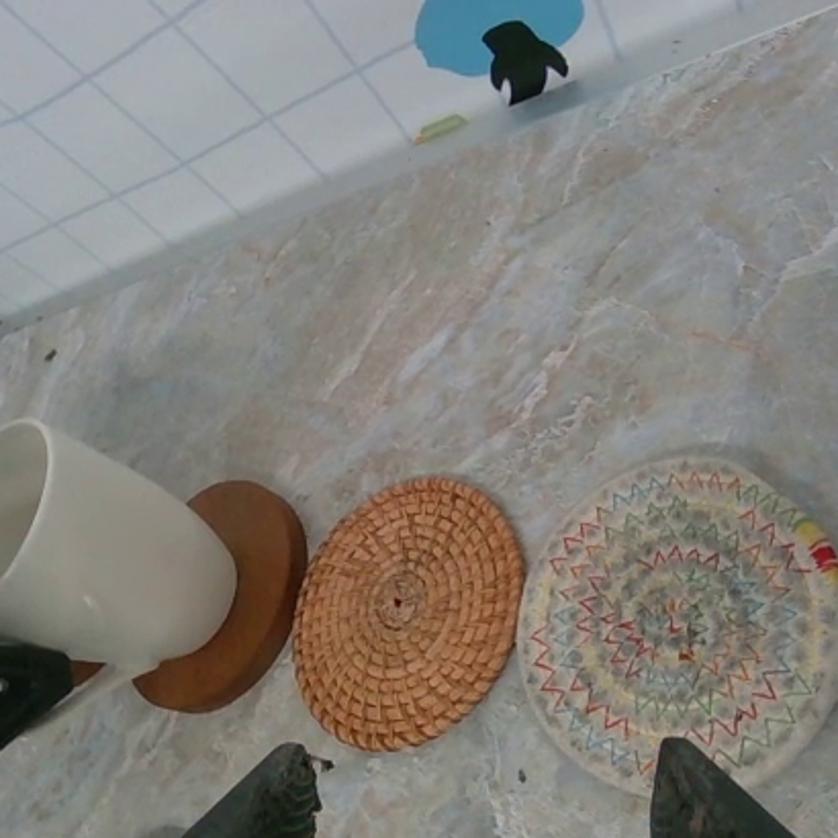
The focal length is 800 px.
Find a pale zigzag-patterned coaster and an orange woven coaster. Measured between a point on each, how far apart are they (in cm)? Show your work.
Pale zigzag-patterned coaster: at (687, 618), depth ~ 24.5 cm
Orange woven coaster: at (409, 610), depth ~ 30.6 cm
Offset in the image plane ~ 8.9 cm
Depth offset = 30.6 - 24.5 = 6.1 cm
Straight-line distance = sqrt(offset in the image plane**2 + depth offset**2) = sqrt(8.9**2 + 6.1**2) = 10.8 cm
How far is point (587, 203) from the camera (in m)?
0.35
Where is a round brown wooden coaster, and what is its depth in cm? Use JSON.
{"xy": [244, 583], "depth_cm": 35.3}
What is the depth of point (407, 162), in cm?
46.6
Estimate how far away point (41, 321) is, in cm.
62.5
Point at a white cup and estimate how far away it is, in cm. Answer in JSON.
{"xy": [70, 552], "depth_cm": 27.8}
